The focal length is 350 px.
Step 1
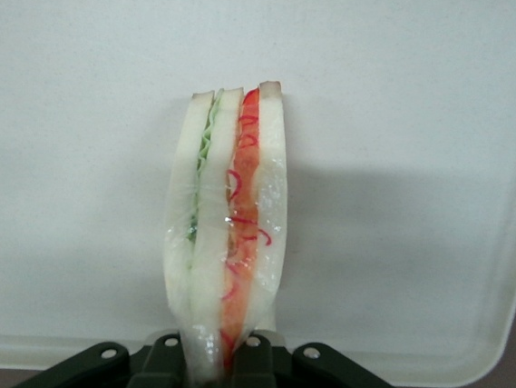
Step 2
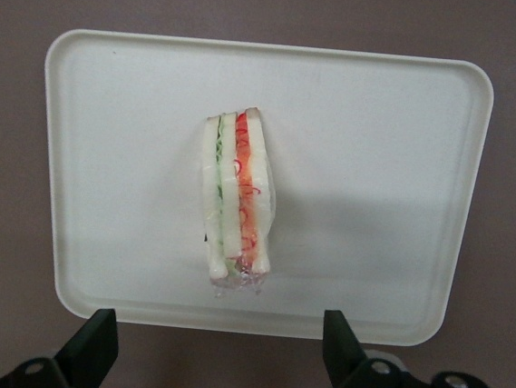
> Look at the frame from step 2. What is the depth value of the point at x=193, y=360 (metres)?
0.360 meters
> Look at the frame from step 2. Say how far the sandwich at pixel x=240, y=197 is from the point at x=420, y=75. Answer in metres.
0.189 meters
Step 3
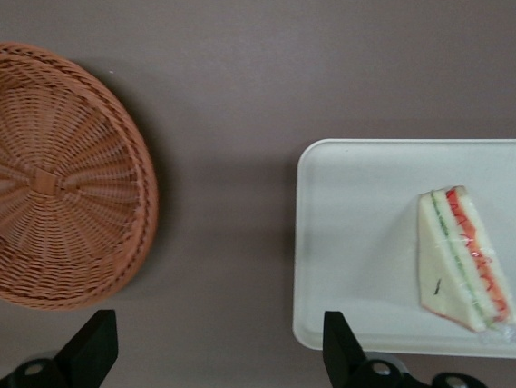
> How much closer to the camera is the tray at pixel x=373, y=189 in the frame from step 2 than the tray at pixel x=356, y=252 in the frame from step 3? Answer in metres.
0.096 meters
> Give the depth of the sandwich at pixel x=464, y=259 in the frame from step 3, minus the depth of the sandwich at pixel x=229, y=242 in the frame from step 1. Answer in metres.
0.214 meters
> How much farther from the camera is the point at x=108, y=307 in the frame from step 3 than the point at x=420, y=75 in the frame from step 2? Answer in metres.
0.158 meters
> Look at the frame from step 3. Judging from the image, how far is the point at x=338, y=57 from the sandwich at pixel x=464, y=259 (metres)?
0.239 meters
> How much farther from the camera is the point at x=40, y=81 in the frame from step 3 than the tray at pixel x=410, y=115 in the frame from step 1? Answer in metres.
0.170 meters
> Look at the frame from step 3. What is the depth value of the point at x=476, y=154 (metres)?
0.381 meters
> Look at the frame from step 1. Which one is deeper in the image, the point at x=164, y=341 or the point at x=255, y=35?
the point at x=255, y=35
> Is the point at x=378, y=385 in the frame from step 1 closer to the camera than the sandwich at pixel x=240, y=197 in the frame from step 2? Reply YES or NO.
YES
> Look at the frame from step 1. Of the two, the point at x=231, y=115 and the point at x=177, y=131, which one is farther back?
the point at x=177, y=131
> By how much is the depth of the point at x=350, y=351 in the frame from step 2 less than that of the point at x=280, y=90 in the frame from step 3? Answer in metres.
0.265 meters
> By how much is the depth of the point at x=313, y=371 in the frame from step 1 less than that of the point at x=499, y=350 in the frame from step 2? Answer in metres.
0.254 meters
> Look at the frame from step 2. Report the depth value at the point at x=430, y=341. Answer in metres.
0.353 meters
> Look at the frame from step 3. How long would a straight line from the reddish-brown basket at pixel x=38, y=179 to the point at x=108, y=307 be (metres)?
0.186 meters
